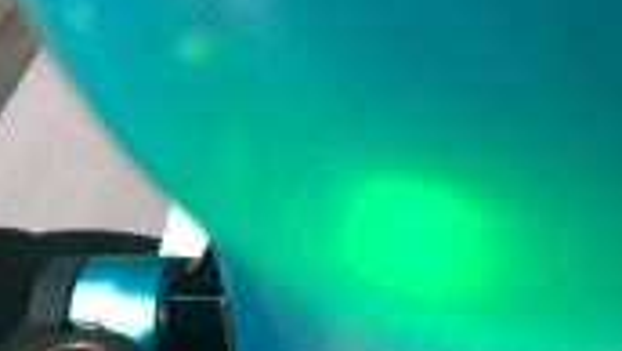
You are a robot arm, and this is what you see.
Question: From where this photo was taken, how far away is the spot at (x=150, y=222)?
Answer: The spot at (x=150, y=222) sits about 131.9 cm away.

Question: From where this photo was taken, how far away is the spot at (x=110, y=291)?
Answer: The spot at (x=110, y=291) sits about 8.8 cm away.

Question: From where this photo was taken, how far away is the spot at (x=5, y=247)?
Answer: The spot at (x=5, y=247) sits about 40.9 cm away.

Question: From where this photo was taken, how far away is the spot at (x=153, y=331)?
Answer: The spot at (x=153, y=331) sits about 8.4 cm away.

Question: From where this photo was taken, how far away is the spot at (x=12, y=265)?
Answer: The spot at (x=12, y=265) sits about 39.4 cm away.

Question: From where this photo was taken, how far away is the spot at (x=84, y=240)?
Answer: The spot at (x=84, y=240) sits about 41.6 cm away.

